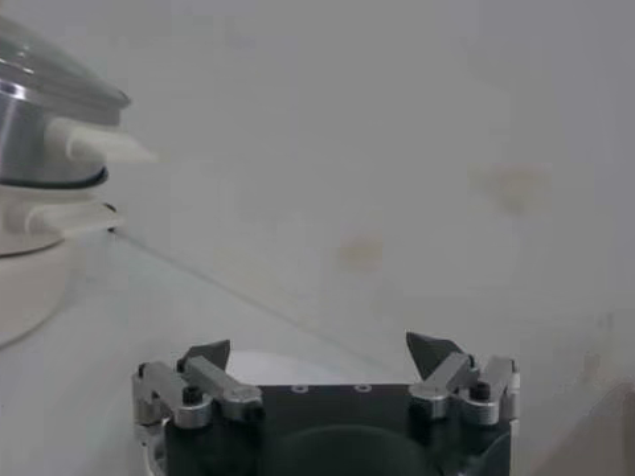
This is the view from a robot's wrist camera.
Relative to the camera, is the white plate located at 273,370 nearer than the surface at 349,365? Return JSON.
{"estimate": true}
